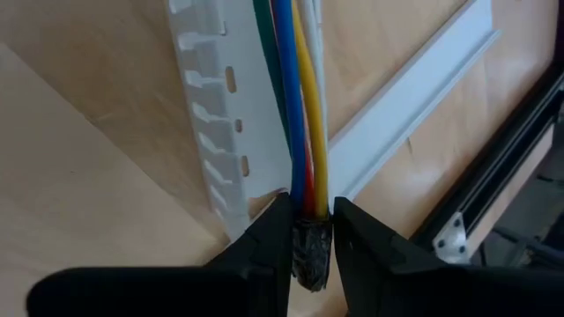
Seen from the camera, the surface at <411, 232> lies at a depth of 12.1 inches.
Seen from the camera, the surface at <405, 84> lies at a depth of 9.1 inches.
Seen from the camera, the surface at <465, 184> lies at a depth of 12.8 inches.
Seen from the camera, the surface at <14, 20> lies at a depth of 4.0 inches.
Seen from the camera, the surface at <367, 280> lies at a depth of 2.8 inches.
